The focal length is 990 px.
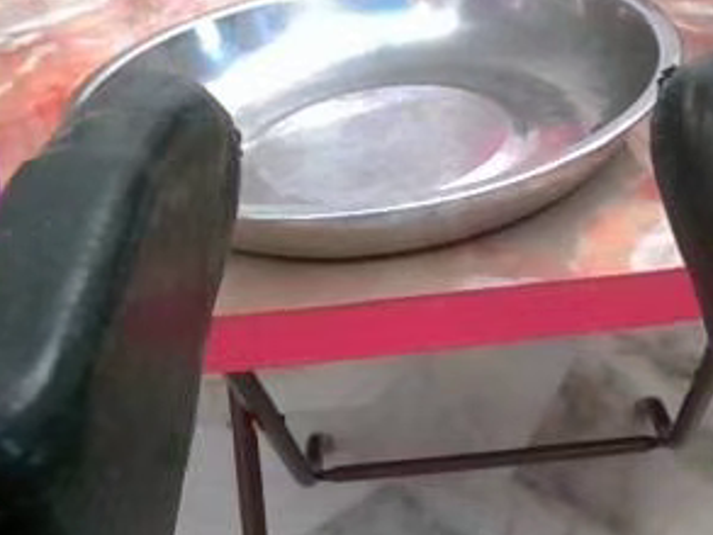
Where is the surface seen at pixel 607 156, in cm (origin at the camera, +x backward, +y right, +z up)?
(-27.4, 7.2, 3.2)

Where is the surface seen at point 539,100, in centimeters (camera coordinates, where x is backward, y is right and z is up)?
(-32.4, 6.1, 5.6)

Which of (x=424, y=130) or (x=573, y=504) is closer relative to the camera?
(x=424, y=130)

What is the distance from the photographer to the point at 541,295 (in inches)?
9.63

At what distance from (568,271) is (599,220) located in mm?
24

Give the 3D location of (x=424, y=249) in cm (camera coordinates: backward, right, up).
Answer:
(-26.4, 1.9, 0.5)

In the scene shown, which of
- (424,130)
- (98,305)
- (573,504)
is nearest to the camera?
(98,305)

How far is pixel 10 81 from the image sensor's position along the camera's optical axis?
1.428 feet

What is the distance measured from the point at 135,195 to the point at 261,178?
9.40 inches

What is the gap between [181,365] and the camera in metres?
0.08

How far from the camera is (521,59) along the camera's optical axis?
349 millimetres

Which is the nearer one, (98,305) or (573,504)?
(98,305)

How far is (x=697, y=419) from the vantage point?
1.20 metres

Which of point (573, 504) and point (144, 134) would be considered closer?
point (144, 134)

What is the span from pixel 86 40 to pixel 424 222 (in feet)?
0.95

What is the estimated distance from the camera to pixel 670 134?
9.4cm

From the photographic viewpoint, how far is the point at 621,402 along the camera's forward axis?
124.8 centimetres

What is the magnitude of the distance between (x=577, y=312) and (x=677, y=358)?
3.691 feet

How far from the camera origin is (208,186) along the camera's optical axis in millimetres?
88

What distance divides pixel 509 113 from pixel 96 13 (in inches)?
11.18

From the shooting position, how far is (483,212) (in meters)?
0.25

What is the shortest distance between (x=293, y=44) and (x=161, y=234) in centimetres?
30.7

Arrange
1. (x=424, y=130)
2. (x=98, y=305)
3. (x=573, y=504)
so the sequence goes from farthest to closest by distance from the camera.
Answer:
1. (x=573, y=504)
2. (x=424, y=130)
3. (x=98, y=305)
